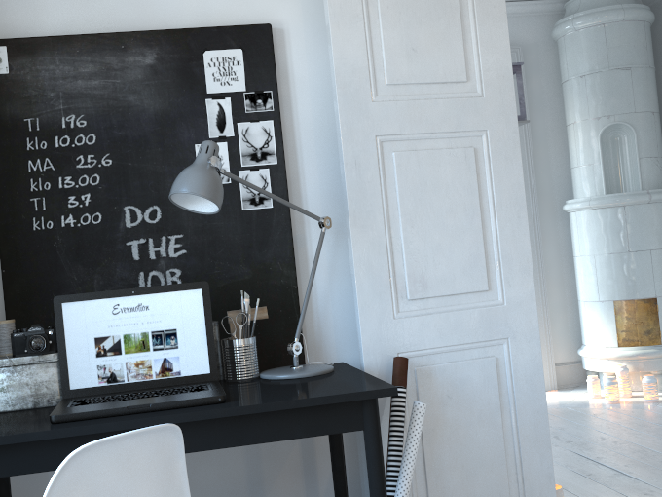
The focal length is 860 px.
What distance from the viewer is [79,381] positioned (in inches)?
95.6

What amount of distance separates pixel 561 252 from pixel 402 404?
13.2 ft

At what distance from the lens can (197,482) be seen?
2861mm

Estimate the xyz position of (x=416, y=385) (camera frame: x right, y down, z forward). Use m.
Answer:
(0.28, 0.45, 2.87)

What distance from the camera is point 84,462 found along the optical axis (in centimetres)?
151

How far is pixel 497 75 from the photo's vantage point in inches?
119

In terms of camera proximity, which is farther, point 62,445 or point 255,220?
point 255,220

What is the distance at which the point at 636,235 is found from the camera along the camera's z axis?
5.85m

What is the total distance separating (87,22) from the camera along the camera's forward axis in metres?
2.84

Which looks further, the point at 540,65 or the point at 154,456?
the point at 540,65

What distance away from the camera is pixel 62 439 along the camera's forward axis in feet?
6.86

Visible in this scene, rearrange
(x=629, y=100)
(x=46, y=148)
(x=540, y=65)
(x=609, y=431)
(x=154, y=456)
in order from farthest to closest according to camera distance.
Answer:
(x=540, y=65), (x=629, y=100), (x=609, y=431), (x=46, y=148), (x=154, y=456)

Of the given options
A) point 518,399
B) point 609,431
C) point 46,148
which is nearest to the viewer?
point 46,148

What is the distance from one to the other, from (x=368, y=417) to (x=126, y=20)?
61.5 inches

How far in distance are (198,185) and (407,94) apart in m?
0.91

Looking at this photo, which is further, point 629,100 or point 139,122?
point 629,100

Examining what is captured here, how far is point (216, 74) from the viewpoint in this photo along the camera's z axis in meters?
2.86

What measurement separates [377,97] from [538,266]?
3.75m

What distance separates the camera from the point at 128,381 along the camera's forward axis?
246 cm

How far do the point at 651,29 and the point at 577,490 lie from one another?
4074 mm

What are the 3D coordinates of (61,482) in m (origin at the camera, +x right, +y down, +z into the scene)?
(-0.48, 0.41, 1.50)

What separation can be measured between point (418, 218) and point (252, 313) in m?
0.64

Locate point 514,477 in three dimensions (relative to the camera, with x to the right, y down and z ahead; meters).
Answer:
(0.63, 0.78, 2.99)
